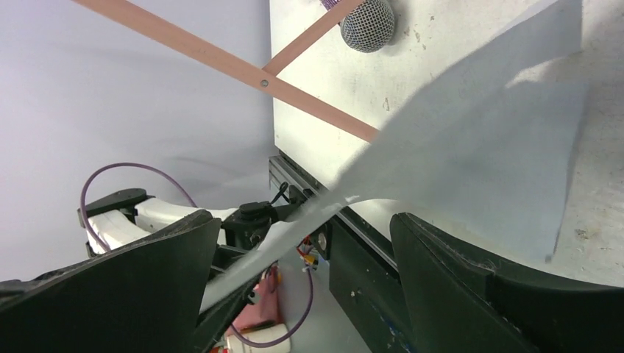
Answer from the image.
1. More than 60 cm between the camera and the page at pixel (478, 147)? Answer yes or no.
No
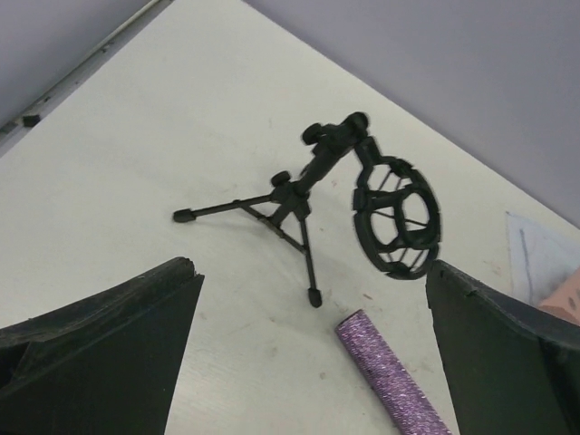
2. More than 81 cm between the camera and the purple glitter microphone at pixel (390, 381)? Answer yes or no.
No
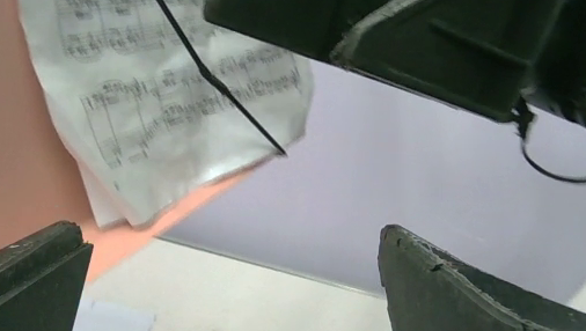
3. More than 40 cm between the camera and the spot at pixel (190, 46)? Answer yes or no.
No
